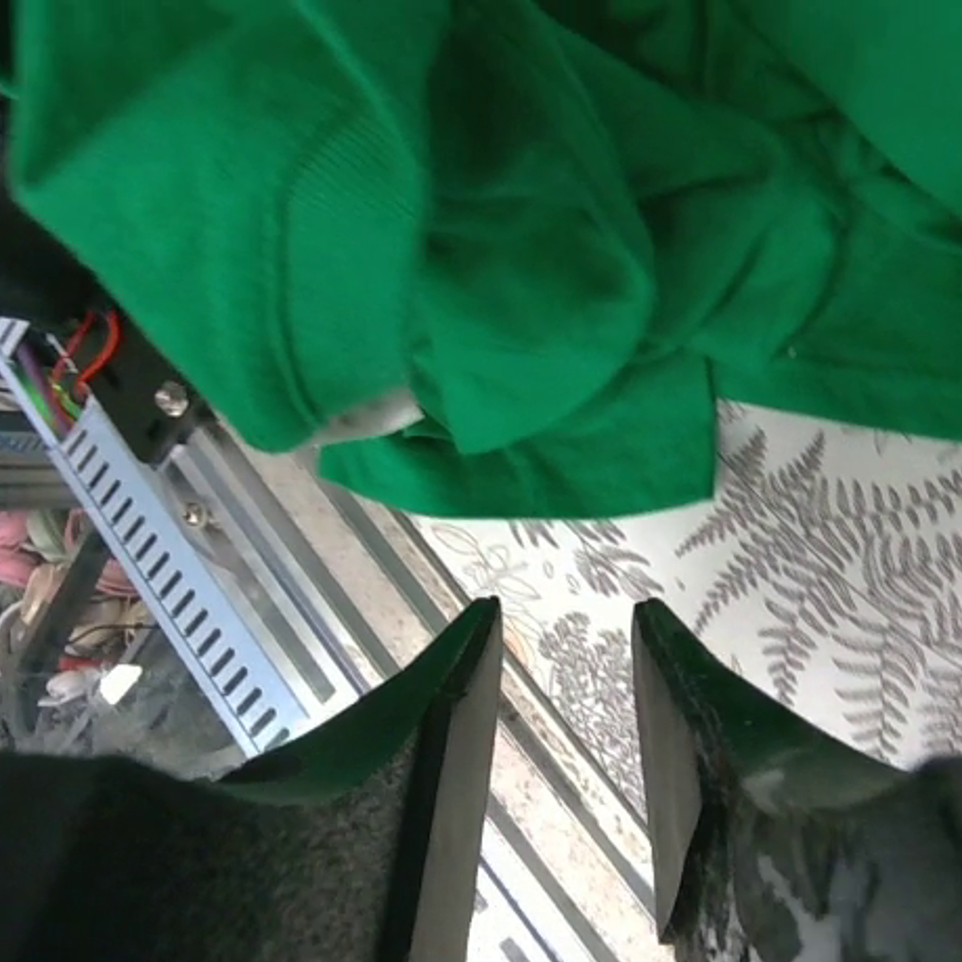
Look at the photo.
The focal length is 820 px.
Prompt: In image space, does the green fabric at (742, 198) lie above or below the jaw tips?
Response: above

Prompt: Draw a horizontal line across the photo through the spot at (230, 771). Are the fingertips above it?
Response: yes

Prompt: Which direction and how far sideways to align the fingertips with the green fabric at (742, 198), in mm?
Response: right 48 millimetres

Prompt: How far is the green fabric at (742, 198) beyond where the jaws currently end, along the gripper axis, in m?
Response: about 0.133 metres

